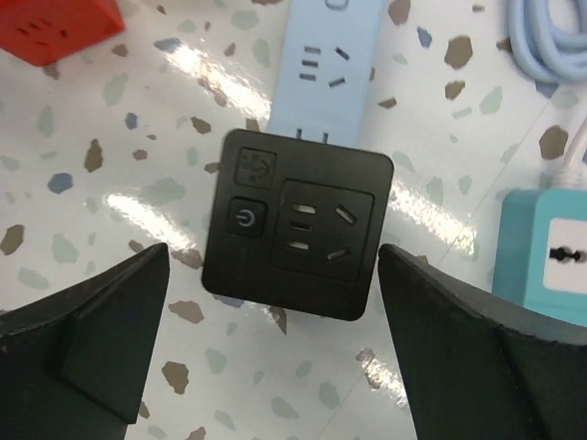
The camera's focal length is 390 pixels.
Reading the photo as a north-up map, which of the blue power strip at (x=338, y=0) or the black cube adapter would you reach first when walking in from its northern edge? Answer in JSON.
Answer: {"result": "the blue power strip"}
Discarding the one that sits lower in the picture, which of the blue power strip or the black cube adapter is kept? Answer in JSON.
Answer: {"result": "the blue power strip"}
